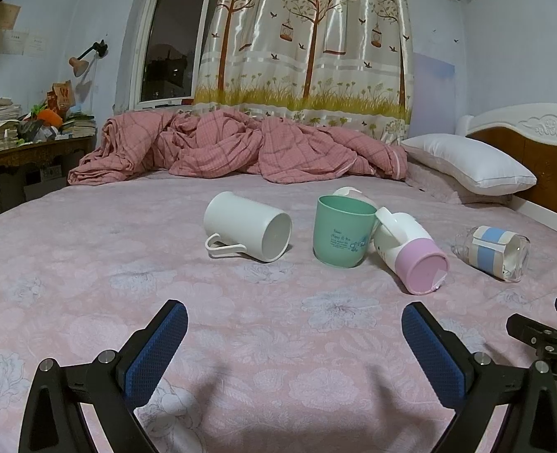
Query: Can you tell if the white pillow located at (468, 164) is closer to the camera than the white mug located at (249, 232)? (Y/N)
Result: N
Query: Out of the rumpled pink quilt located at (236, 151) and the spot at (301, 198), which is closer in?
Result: spot at (301, 198)
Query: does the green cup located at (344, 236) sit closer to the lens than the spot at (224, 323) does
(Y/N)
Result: N
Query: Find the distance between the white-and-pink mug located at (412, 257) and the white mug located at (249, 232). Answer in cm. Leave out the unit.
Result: 20.5
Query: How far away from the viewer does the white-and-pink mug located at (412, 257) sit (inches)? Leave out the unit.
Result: 10.4
